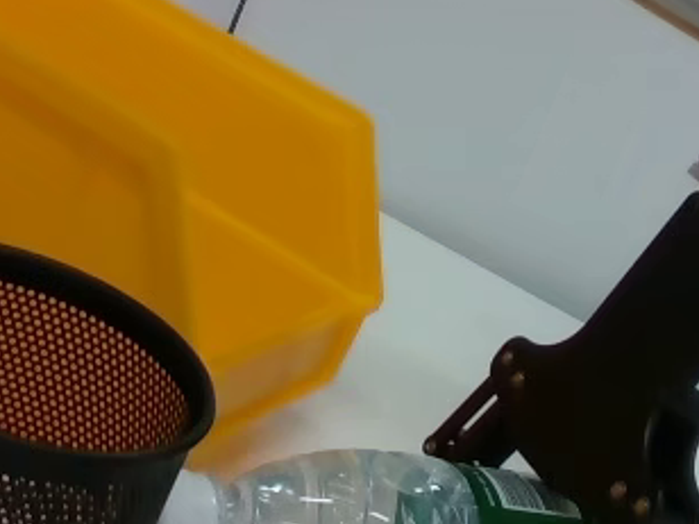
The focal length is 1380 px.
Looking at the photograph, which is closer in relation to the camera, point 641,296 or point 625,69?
point 641,296

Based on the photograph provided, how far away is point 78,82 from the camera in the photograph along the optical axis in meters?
0.410

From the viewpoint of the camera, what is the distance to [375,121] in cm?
85.5

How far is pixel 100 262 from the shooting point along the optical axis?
41.9 cm

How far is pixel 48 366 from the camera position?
0.333m

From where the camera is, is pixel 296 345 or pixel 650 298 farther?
pixel 296 345

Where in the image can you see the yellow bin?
[87,150]

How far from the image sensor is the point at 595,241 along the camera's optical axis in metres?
0.837

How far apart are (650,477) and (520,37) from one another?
1.532 feet

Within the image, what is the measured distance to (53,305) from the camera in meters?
0.330

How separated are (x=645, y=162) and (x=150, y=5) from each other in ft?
1.220

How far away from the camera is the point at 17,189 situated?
0.424 metres

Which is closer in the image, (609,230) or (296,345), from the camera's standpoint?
(296,345)

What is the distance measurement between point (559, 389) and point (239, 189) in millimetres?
173

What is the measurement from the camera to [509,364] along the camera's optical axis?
0.441m

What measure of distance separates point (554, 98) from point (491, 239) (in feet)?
0.312

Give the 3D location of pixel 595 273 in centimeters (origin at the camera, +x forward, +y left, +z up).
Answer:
(84.2, -15.0, -0.7)

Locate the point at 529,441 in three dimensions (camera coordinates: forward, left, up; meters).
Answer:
(0.427, -0.056, -0.056)
